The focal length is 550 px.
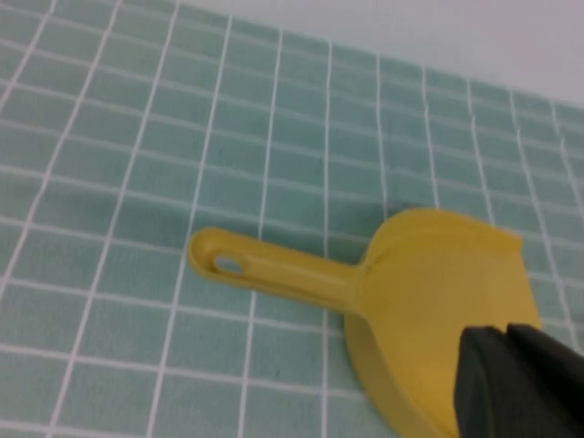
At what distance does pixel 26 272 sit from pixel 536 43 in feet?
1.724

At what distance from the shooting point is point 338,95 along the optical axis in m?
0.538

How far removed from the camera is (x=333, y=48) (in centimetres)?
57.9

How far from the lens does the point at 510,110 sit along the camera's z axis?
0.597 metres

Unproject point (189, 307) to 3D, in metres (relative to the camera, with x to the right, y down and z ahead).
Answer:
(-0.067, 0.054, 0.367)

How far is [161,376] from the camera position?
33.6 cm

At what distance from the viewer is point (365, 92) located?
1.806 feet

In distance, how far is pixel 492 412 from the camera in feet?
0.264

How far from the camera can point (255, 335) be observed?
0.368 meters

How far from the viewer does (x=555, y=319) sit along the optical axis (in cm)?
44.3

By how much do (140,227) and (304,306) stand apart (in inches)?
5.10

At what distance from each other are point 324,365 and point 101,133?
24.6 cm

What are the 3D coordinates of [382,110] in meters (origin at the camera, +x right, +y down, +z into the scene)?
(0.092, -0.114, 0.542)

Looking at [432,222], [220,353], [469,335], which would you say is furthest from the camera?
[432,222]

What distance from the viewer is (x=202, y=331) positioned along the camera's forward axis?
1.179 feet

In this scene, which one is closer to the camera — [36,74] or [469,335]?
[469,335]

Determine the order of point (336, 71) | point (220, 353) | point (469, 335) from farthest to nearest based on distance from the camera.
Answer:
point (336, 71) → point (220, 353) → point (469, 335)

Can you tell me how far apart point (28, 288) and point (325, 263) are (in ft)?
0.609

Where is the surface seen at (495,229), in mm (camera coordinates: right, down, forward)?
(169, 2, 453)

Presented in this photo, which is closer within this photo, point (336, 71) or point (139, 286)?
point (139, 286)

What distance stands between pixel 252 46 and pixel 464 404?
1.611ft

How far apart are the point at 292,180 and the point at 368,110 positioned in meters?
0.131

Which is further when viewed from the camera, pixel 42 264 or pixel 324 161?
pixel 324 161
